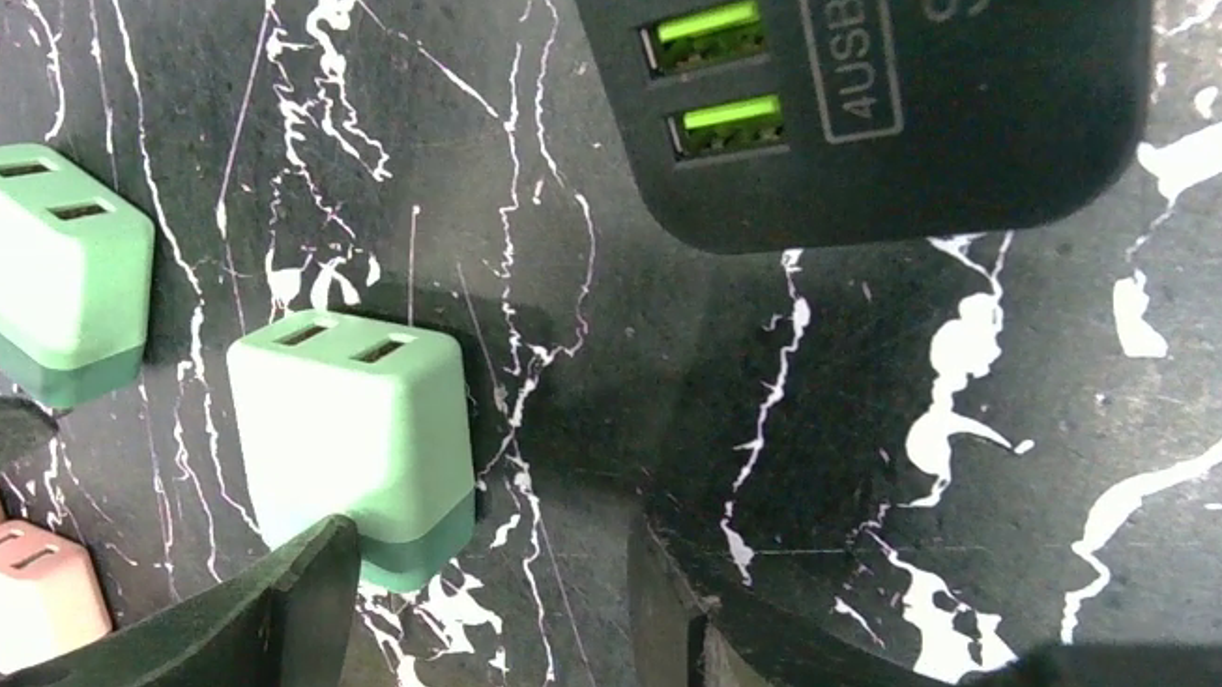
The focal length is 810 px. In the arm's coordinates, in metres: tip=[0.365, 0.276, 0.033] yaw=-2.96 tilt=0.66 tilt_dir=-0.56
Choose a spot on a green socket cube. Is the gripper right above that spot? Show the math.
Green socket cube: pixel (47, 242)
Going straight down, the gripper lands at: (532, 493)
Offset right in the image ≈ -0.097 m
Offset up in the image ≈ 0.045 m
Image right, in the arm's axes = (cos(yaw), sin(yaw)) = (cos(-2.96), sin(-2.96)) = (-0.984, -0.181)
Image up, in the arm's axes = (-sin(yaw), cos(yaw)) = (0.181, -0.984)
Move = offset right × image right + offset up × image up = -0.097 × (-0.984, -0.181) + 0.045 × (0.181, -0.984) = (0.104, -0.027) m
New position = tip + move = (0.365, 0.276) + (0.104, -0.027) = (0.469, 0.249) m
Distance to move = √(0.104² + (-0.027)²) = 0.107 m
Lined up (within 0.02 m)? 0.107 ≥ 0.02, so no
